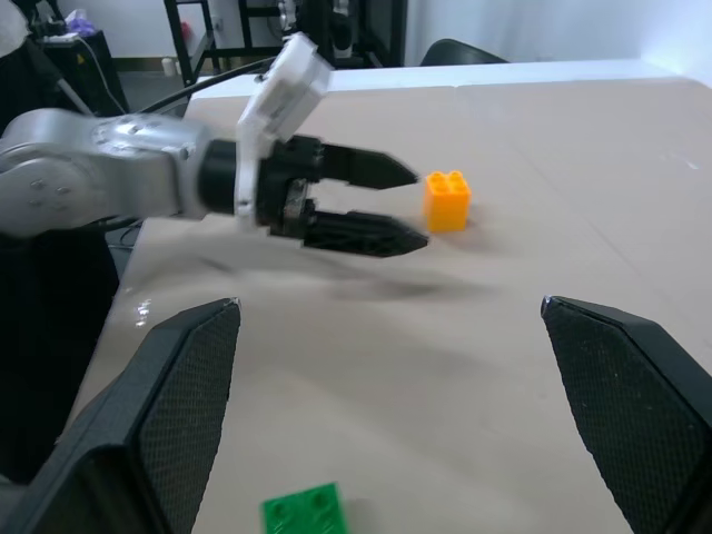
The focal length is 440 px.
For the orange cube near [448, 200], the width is 3.6 cm.
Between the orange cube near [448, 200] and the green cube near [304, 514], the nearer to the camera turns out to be the green cube.
